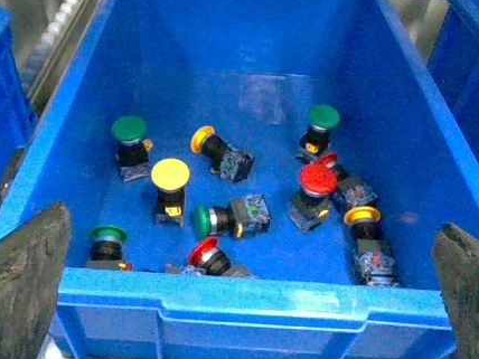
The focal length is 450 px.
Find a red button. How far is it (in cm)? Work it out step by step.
Location: (316, 178)
Edges: (299, 178), (337, 178)
Size in pixels = 337 − 299 = 38 px
Physical size ≈ 4.1 cm
Depth = focal length × physical size / size in pixels = 450 × 4.1 / 38 = 48.6 cm
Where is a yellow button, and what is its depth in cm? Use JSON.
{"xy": [170, 176], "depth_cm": 46.5}
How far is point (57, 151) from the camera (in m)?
0.360
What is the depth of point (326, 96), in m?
0.692
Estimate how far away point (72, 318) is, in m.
0.303
